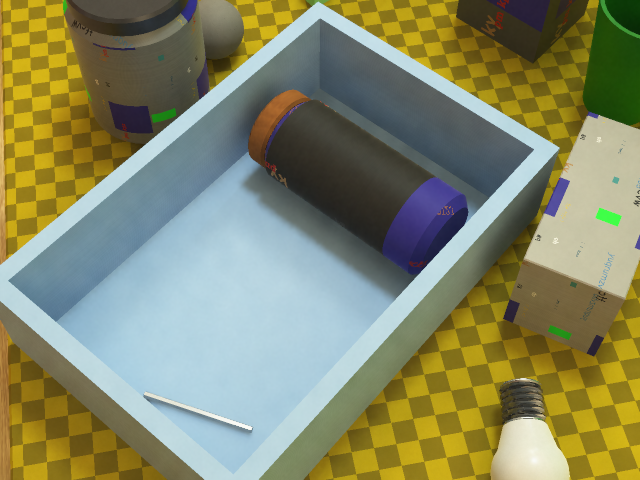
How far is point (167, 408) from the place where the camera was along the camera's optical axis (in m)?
0.597

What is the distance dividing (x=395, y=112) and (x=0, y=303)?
29.9cm

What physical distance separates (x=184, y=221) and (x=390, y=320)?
0.189 meters

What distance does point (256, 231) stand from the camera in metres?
0.667

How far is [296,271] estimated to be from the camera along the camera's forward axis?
0.650 m

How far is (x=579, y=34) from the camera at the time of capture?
2.538ft

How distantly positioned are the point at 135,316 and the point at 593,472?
11.77 inches

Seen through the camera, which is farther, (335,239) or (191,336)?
(335,239)

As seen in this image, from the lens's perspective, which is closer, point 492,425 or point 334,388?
point 334,388

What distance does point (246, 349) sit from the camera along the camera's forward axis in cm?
61.9

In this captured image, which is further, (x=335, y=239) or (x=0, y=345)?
(x=0, y=345)

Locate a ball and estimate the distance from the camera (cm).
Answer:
(220,28), 72.2 cm

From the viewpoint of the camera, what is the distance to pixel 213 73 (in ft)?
2.458

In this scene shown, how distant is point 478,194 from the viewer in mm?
685

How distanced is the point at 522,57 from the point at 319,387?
358 mm

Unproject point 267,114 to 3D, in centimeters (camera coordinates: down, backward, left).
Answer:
(-8.3, -65.0, 3.5)

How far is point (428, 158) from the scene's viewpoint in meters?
0.702

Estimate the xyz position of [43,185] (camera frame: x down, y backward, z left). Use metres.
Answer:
(-0.038, -0.691, 0.195)

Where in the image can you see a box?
[584,241]
